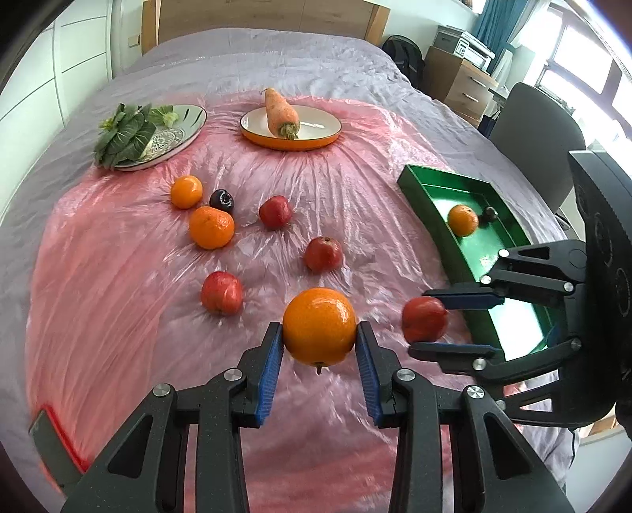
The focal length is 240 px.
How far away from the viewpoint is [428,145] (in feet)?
1.36

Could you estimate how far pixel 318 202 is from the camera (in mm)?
263

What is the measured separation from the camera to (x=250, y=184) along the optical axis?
267 mm

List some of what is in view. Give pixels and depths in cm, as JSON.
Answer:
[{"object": "pink plastic sheet", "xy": [119, 284], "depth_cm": 16.5}, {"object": "carrot plate", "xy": [253, 136], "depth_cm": 31.6}, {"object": "dark fruit", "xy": [491, 213], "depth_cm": 31.6}, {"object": "green tray", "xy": [427, 205], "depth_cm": 27.0}, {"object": "dark plum", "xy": [221, 199], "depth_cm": 23.2}]

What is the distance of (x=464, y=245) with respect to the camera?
0.28 m

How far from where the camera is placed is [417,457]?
0.138 ft

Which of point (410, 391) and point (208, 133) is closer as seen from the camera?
point (410, 391)

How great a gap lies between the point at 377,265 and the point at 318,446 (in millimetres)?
168

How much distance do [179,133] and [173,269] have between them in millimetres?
294

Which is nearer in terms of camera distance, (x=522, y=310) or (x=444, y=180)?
(x=522, y=310)

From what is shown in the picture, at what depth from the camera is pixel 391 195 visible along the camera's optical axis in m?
0.29

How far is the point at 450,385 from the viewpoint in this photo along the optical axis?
6.96 inches

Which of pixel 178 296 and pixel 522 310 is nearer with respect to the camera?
pixel 178 296

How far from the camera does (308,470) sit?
12.7 centimetres

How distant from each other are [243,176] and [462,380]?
0.33 metres

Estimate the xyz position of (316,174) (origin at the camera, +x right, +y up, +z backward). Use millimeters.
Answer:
(-1, 115, -287)

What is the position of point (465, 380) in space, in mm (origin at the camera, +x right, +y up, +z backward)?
(141, -108, -181)

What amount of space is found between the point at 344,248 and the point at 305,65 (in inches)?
33.01
